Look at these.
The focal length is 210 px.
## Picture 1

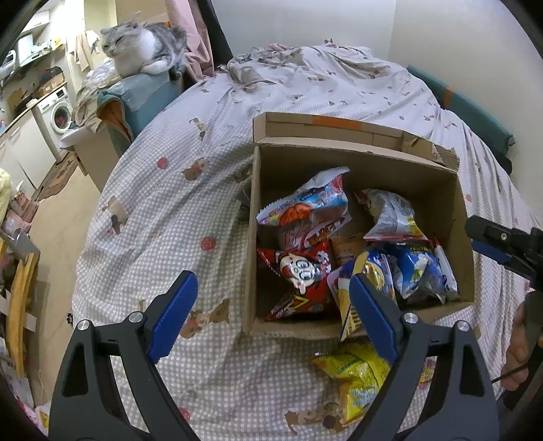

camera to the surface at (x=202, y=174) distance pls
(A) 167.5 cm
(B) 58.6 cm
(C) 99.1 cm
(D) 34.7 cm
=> (D) 34.7 cm
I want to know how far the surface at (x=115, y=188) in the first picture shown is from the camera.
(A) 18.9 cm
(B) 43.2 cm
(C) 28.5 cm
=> (C) 28.5 cm
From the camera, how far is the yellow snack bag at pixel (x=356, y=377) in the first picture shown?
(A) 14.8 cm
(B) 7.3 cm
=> (A) 14.8 cm
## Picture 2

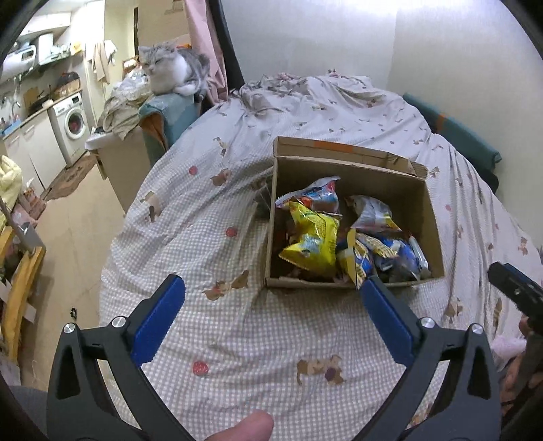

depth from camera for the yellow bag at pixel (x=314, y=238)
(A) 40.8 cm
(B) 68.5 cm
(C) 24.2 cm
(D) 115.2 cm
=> (C) 24.2 cm
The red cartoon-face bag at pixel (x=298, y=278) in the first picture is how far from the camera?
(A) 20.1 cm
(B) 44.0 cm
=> (A) 20.1 cm
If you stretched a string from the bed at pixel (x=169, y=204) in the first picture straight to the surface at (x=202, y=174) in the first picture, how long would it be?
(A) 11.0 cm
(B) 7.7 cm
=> (B) 7.7 cm
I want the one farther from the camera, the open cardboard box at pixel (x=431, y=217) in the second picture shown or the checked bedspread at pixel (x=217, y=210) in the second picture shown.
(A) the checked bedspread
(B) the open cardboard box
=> (A) the checked bedspread
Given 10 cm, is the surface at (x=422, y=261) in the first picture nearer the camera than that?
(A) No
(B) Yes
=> (A) No
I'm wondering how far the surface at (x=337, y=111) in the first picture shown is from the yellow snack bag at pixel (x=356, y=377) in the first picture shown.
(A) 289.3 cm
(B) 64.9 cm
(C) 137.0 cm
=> (B) 64.9 cm
